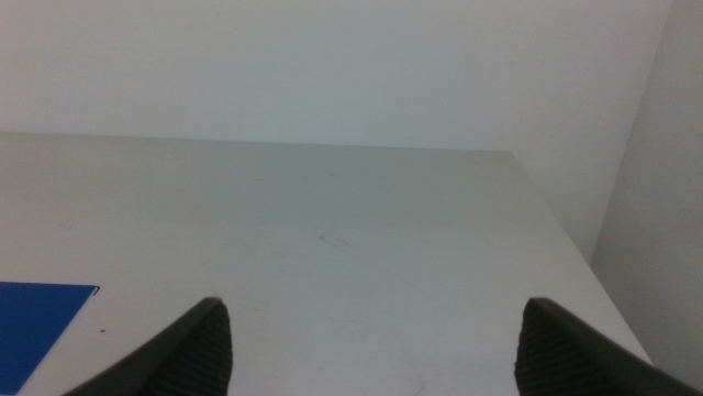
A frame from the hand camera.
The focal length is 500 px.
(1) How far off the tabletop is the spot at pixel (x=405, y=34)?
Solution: 5.9 in
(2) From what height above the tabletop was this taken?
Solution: 9.4 in
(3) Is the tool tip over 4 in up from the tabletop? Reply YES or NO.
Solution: YES
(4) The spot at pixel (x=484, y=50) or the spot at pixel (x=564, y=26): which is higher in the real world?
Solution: the spot at pixel (x=564, y=26)
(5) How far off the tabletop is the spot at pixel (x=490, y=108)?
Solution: 2.4 in
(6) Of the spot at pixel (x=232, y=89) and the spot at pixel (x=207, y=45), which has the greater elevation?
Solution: the spot at pixel (x=207, y=45)
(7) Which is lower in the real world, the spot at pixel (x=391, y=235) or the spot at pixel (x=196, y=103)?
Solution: the spot at pixel (x=391, y=235)
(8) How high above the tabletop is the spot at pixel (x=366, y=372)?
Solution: 0.0 in
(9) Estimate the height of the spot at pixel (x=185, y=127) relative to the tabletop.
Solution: 0.9 in
